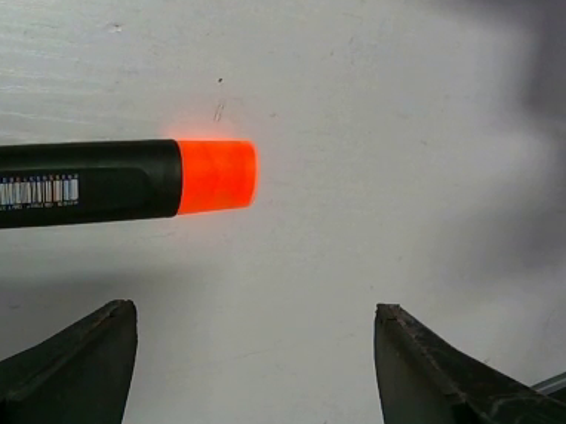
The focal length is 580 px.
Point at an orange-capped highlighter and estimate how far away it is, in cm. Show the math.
Pixel: (52, 184)
Edge pixels: (95, 143), (99, 221)
Apparent span = sqrt((99 - 95)**2 + (221 - 143)**2) = 78 px
Physical span ~ 2.5 cm
Distance from the camera = focal length * physical span / apparent span = 580 * 2.5 / 78 = 18.6 cm
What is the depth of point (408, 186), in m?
0.300
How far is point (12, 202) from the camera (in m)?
0.171
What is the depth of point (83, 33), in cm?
17.9
